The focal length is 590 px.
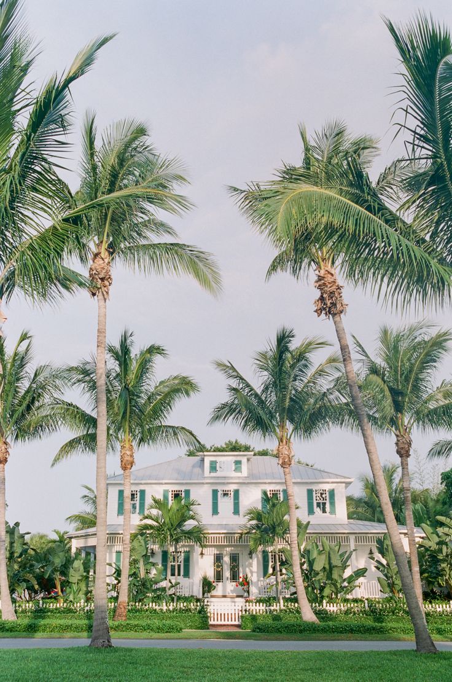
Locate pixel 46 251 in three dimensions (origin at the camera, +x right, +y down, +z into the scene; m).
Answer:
(-1.99, -0.99, 6.52)

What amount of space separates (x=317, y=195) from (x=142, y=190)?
3.58 metres

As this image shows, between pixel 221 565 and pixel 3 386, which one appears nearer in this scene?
pixel 3 386

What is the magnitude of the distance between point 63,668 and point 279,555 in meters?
19.5

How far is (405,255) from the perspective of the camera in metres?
7.84

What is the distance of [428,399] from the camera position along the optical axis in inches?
811

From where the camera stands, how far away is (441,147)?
731cm

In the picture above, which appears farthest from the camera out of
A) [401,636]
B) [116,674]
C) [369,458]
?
[401,636]

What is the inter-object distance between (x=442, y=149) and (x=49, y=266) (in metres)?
4.98

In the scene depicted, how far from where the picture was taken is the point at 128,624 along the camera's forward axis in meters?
18.1

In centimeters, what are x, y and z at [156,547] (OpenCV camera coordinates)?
(-326, 975, 2766)

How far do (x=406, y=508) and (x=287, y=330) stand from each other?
741 centimetres

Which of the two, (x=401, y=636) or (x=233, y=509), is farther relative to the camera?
(x=233, y=509)

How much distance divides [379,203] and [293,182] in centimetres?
147

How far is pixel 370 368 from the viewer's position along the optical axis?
20625 mm

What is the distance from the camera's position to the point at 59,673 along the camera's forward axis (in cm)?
919

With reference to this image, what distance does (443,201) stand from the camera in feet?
25.2

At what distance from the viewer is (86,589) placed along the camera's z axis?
22.8 metres

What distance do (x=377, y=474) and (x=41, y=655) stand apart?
7627mm

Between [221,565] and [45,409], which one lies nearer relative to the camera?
[45,409]

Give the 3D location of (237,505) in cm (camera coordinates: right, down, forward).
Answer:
(57, 823, 2938)

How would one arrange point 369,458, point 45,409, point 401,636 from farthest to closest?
1. point 45,409
2. point 401,636
3. point 369,458

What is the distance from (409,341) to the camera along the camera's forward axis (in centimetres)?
2045
